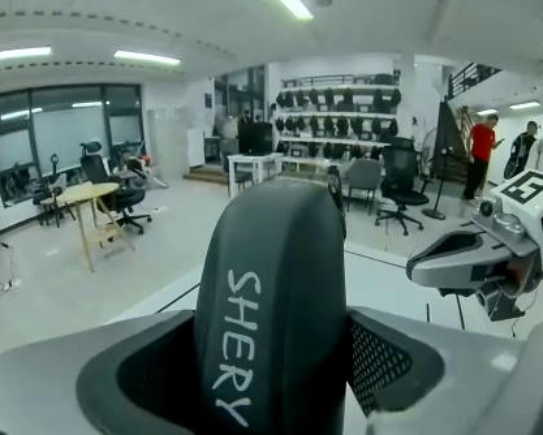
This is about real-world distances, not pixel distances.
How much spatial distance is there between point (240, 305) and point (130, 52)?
401.6 centimetres

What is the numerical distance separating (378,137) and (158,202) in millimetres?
3842

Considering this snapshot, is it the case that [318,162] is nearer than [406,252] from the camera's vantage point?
No

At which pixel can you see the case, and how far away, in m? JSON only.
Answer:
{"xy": [270, 318], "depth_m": 0.078}

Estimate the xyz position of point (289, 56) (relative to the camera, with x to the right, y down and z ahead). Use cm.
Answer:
(37.6, -322.9, 325.0)

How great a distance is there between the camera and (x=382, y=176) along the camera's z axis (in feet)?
8.118

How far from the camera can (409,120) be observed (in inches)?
105.03

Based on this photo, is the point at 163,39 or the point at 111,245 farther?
the point at 163,39

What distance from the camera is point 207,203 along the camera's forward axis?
320.9 cm

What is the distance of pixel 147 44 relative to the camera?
2388 mm

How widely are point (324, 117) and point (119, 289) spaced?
134.55 inches

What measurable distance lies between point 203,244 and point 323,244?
2.149 meters

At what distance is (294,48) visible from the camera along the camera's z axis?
310.9 cm

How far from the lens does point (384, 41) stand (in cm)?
224.2

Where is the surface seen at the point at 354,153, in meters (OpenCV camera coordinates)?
(1.318, -1.011, 2.873)

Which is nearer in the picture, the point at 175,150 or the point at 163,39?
the point at 163,39

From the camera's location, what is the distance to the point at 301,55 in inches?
124.97

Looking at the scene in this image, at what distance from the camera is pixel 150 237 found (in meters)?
2.135
